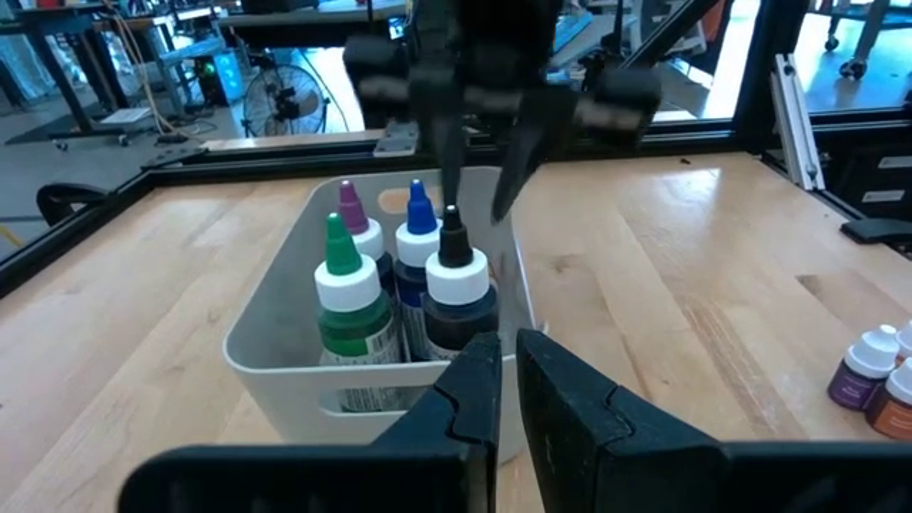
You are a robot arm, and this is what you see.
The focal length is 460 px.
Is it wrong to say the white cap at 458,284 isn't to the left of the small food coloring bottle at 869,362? Yes
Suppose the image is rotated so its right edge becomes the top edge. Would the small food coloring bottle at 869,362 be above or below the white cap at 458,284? Above
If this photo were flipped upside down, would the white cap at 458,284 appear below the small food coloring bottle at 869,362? Yes
